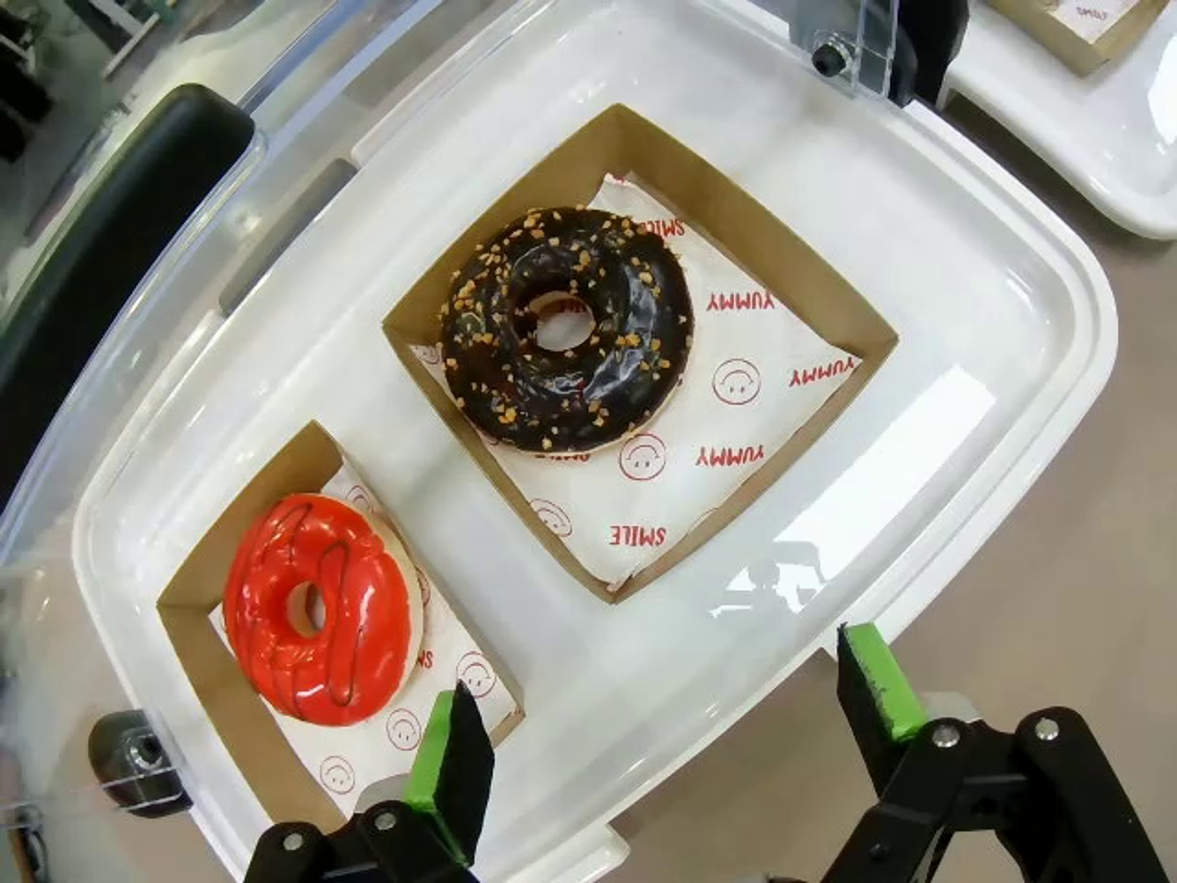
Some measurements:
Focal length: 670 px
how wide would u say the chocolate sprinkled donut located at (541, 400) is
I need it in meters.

About 0.091 meters, judging by the image.

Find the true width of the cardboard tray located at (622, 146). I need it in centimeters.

13.8 centimeters

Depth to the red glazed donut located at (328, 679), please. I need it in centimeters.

I'd estimate 22.8 centimeters.

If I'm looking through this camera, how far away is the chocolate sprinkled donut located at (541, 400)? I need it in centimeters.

I'd estimate 22.5 centimeters.

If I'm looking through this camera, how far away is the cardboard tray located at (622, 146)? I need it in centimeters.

About 24.2 centimeters.

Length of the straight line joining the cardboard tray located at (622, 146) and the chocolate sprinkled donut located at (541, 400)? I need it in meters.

Around 0.108 meters.

